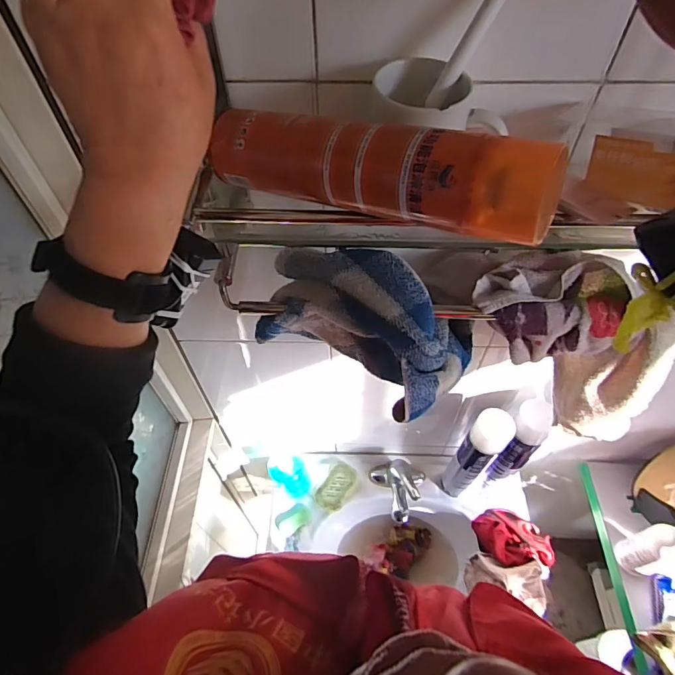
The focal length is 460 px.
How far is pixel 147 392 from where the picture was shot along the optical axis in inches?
30.28

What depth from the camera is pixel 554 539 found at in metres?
1.709

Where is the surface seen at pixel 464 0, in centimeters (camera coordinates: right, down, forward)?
(9.7, -25.7, 34.7)

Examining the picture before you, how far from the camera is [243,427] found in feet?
3.538

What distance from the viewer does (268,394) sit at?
3.482 feet

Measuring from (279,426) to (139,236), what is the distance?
33.82 inches

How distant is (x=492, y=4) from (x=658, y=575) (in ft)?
3.332

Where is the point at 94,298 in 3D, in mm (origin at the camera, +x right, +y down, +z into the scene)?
(-140, -22, 263)

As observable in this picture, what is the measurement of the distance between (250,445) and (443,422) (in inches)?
17.89

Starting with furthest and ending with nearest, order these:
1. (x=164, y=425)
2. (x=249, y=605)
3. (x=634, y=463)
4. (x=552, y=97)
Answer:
(x=634, y=463) > (x=164, y=425) > (x=552, y=97) > (x=249, y=605)

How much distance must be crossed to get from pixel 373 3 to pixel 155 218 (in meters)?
0.260

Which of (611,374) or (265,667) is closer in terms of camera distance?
(265,667)

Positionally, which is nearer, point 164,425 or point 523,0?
point 523,0

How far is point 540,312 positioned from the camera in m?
0.469

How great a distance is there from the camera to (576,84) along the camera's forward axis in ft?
1.316

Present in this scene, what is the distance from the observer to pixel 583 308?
0.465 m

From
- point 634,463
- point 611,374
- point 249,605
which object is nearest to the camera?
point 249,605

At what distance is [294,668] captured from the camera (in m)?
0.235

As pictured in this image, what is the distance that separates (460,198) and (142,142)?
0.606 feet

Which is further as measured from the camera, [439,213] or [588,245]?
[588,245]

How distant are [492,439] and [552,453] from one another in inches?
13.84

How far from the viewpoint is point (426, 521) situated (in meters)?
1.042

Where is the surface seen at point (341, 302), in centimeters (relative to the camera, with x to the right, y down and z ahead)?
(0.4, -3.4, 44.1)
